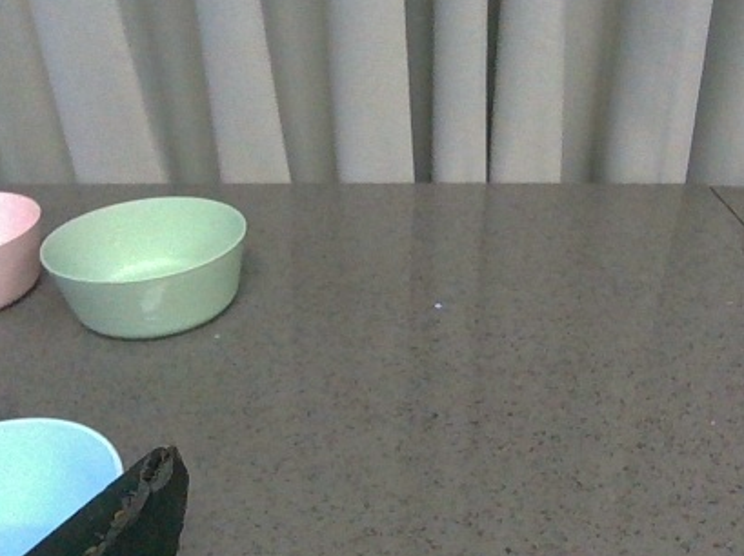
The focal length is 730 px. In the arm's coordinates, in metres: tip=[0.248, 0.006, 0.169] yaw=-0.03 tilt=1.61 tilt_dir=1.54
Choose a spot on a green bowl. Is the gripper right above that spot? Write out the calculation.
Green bowl: at (182, 277)
Where the gripper would land: below the image
Gap right in the image ≈ -0.128 m
Gap up in the image ≈ 0.274 m
Image right, in the arm's axes = (cos(yaw), sin(yaw)) = (cos(-0.03), sin(-0.03)) = (1.000, -0.030)
Image up, in the arm's axes = (-sin(yaw), cos(yaw)) = (0.030, 1.000)
Move = gap right × image right + gap up × image up = -0.128 × (1.000, -0.030) + 0.274 × (0.030, 1.000) = (-0.120, 0.278) m
Target = tip + move = (0.248, 0.006) + (-0.120, 0.278) = (0.128, 0.284) m
Length of the move = √((-0.120)² + 0.278²) = 0.303 m
Lined up (within 0.02 m)? 0.303 ≥ 0.02, so no
